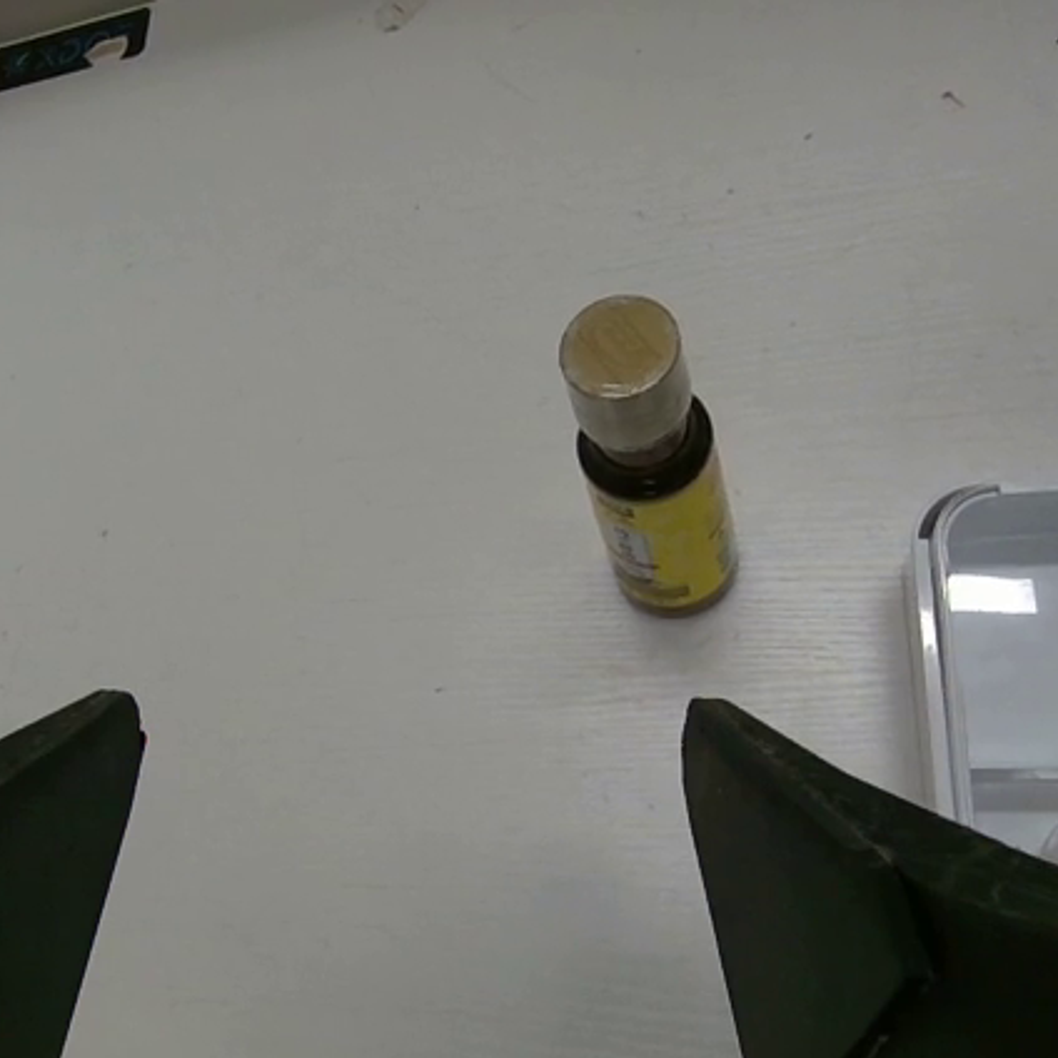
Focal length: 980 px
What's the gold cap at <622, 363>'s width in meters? 0.026 m
